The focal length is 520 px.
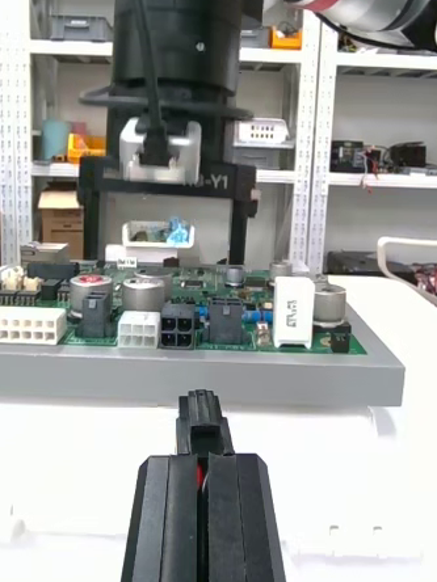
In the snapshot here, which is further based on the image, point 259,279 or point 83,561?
point 259,279

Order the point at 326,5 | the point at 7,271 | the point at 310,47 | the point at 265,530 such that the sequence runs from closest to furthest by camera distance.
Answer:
the point at 265,530
the point at 7,271
the point at 326,5
the point at 310,47

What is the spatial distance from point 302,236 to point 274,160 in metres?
0.394

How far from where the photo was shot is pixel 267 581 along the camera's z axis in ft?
0.271

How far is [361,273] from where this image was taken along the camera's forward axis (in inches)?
95.18

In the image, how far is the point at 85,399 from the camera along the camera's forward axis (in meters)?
0.185

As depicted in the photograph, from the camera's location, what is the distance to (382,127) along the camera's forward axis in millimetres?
2751

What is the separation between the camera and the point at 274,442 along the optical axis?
0.187 m

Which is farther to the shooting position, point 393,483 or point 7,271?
point 7,271

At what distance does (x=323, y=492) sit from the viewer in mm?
189

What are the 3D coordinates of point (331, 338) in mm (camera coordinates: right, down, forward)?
(42, 17, 194)

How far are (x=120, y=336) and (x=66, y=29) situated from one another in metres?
2.439

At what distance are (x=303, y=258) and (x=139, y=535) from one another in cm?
244.4

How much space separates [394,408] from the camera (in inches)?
7.28

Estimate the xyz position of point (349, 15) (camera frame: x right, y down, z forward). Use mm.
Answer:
(107, -224, 395)

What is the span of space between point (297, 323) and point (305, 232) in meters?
2.305

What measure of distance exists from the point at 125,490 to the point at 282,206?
2.587 m

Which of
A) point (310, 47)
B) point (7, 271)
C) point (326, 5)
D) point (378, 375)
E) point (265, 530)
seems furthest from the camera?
point (310, 47)

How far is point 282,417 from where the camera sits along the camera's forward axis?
186mm

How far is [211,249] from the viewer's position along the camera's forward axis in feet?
9.162

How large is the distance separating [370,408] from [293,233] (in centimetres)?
230.6

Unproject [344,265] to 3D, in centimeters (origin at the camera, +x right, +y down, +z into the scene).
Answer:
(61.4, -12.8, 251.7)
